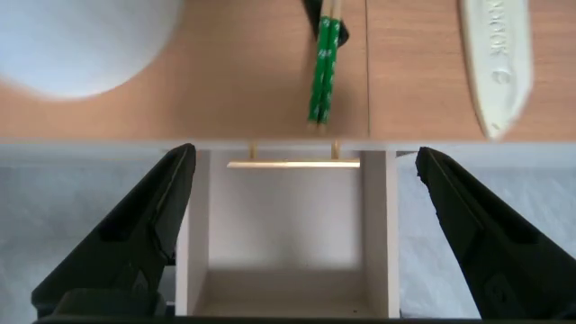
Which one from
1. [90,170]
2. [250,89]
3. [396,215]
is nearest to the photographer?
[250,89]

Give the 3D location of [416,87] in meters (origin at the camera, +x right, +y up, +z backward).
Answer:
(0.100, 0.058, -0.230)

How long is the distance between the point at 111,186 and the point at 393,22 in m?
0.992

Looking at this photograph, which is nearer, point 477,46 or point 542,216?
point 477,46

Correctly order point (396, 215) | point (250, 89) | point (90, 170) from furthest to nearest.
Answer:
point (90, 170), point (396, 215), point (250, 89)

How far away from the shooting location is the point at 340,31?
0.220 m

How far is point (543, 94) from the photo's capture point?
0.239 m

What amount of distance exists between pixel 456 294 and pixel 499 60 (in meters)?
1.011

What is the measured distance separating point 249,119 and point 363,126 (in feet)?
0.282

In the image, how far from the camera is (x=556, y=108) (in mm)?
240

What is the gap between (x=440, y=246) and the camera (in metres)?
0.989

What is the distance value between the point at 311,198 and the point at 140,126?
0.448m

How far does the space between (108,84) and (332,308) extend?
0.514 meters

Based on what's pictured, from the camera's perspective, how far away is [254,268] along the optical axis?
60.3cm

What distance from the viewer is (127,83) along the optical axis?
8.44 inches

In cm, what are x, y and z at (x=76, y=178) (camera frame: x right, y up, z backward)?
(-68.9, -5.5, -95.1)

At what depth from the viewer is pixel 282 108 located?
0.728 feet

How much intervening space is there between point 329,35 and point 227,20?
8.0cm

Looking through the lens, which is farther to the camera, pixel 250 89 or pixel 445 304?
pixel 445 304

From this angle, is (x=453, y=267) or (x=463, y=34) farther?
(x=453, y=267)

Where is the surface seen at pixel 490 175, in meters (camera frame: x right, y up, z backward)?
(0.689, -0.048, -1.001)

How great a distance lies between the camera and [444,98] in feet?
0.758

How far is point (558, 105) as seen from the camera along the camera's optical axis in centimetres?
24.0
